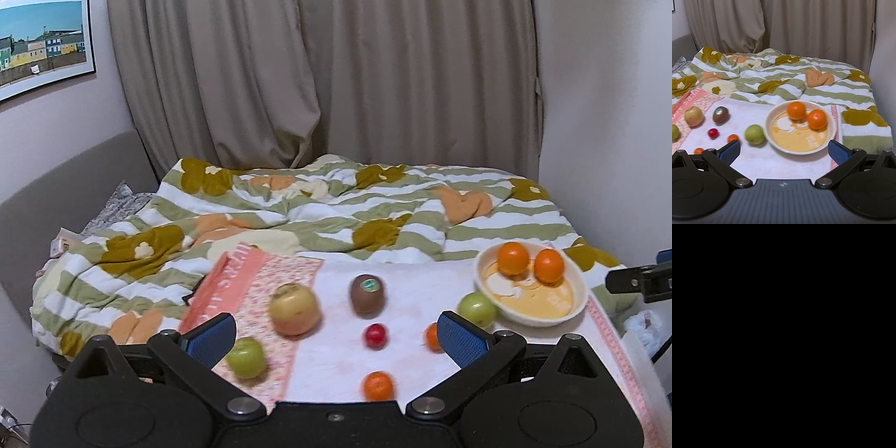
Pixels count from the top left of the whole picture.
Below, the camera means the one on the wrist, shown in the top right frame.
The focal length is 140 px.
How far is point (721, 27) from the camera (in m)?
1.270
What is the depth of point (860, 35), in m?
1.103
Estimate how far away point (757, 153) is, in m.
0.347
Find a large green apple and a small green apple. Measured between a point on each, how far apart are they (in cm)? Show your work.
Large green apple: at (754, 134), depth ≈ 34.6 cm
Small green apple: at (672, 132), depth ≈ 35.2 cm
Gap in the image plane ≈ 29.6 cm
Depth gap = 35.2 − 34.6 = 0.6 cm
Straight-line distance = √(gap in the image plane² + depth gap²) = √(29.6² + 0.6²) = 29.6 cm
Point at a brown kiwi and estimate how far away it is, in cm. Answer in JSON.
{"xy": [720, 114], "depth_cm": 41.6}
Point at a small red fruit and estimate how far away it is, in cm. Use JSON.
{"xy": [713, 133], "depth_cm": 37.6}
